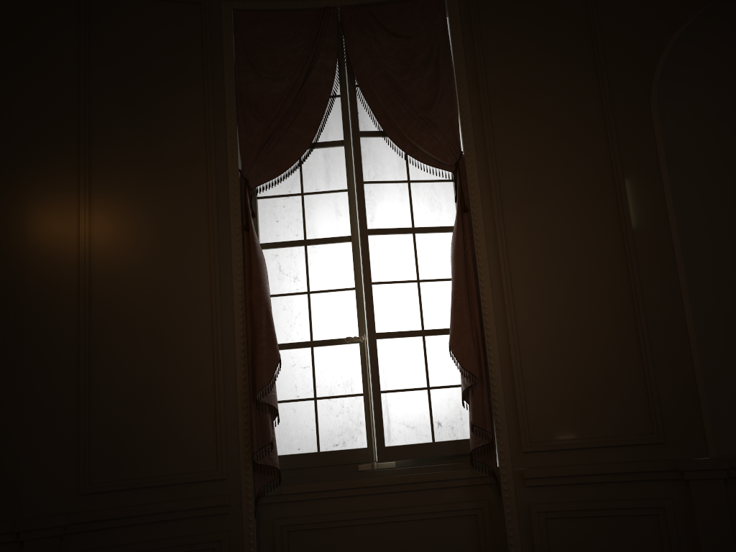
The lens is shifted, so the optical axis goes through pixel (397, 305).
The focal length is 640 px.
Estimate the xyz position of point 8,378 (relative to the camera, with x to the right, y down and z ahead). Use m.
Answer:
(-1.87, 0.35, 3.07)

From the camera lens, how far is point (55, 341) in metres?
3.20

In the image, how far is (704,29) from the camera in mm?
3369

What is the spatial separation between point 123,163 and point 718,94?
3.31 metres

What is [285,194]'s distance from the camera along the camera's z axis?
3925 mm

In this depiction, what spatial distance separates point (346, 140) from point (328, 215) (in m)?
0.50

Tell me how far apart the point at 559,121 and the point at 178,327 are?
7.80 feet

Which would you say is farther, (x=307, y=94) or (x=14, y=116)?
(x=307, y=94)

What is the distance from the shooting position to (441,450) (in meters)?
3.58

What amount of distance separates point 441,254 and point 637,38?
1.58m

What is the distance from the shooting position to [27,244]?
10.6ft

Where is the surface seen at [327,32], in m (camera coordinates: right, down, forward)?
(-0.43, -1.66, 3.88)

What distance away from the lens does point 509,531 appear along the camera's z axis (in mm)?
3299

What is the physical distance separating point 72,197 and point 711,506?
354cm

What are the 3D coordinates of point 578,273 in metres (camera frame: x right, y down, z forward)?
(0.96, -0.17, 3.40)

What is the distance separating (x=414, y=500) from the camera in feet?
11.8

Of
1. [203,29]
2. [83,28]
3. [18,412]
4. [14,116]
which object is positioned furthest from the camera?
[203,29]

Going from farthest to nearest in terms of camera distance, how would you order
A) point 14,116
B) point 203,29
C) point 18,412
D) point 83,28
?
point 203,29 → point 83,28 → point 14,116 → point 18,412

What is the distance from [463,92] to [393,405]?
6.12 feet

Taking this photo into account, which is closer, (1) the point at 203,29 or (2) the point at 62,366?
(2) the point at 62,366

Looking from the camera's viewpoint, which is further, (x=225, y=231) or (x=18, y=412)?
(x=225, y=231)

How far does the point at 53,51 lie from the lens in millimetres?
3471

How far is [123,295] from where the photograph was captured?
337 centimetres
